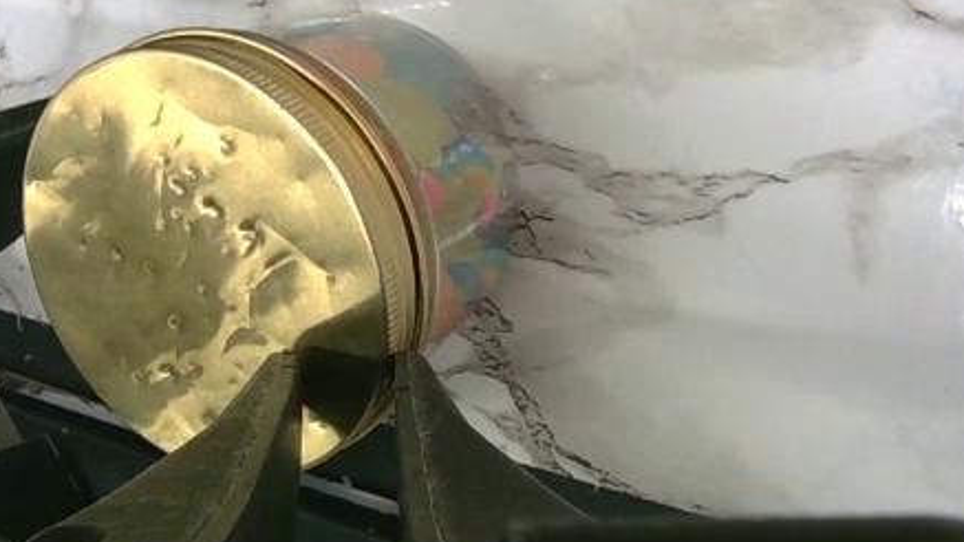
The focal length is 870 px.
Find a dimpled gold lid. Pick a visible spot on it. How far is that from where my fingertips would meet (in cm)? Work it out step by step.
Where the fingertips would meet: at (350, 377), depth ≈ 14.9 cm
Dimpled gold lid: at (215, 223), depth ≈ 15.0 cm
Forward = object depth - fingertip depth = 15.0 - 14.9 = 0.1 cm
Right of the fingertips ≈ -2.3 cm
Down from the fingertips ≈ -2.6 cm
Total distance = sqrt(forward^2 + right^2 + down^2) = sqrt(0.1^2 + (-2.3)^2 + (-2.6)^2) = 3.5 cm
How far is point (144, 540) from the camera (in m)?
0.073
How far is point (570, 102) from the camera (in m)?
0.184
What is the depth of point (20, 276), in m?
0.278
